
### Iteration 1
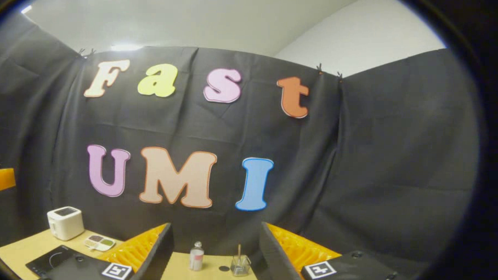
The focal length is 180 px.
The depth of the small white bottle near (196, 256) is 22.9 in.
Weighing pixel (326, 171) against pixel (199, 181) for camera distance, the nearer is pixel (199, 181).

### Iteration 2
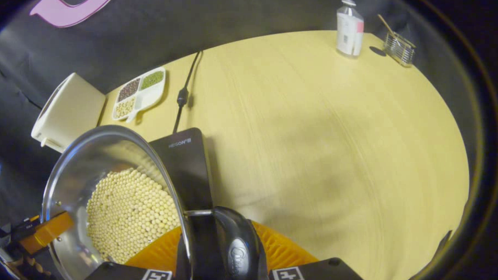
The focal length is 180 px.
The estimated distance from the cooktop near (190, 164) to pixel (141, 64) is 14.7 in.
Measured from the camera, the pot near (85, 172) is 6.6 in away.
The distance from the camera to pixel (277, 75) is 12.9 in.
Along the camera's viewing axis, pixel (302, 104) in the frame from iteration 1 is 41.5 in out.
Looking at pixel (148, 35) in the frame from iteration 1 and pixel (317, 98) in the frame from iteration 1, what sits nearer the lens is pixel (317, 98) in the frame from iteration 1.
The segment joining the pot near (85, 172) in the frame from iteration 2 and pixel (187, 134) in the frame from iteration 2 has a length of 6.7 in.
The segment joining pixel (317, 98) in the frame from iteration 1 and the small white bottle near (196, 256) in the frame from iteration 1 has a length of 47.7 in.
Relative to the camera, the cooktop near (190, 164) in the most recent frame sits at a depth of 7.6 in.
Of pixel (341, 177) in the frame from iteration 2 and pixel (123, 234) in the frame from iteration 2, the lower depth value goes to pixel (123, 234) in the frame from iteration 2.
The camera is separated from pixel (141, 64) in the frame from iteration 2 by 14.2 in.
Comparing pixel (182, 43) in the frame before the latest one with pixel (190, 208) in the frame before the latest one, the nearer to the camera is pixel (190, 208) in the frame before the latest one.
